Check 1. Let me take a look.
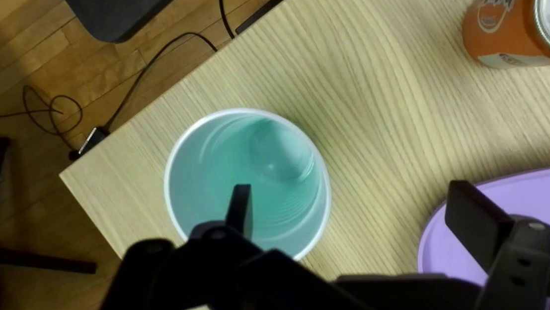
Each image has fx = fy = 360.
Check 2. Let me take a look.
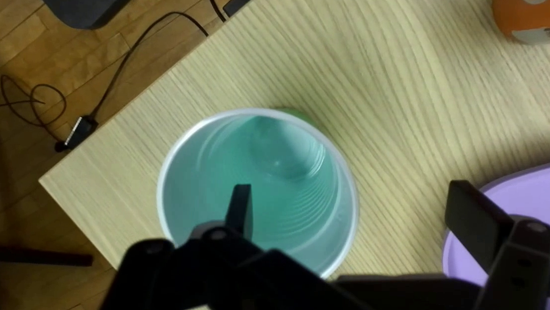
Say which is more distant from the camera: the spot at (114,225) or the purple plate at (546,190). The spot at (114,225).
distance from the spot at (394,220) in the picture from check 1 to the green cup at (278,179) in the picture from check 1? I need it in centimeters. Roughly 10.5 centimetres.
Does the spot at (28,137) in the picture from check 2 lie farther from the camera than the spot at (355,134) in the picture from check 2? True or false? True.
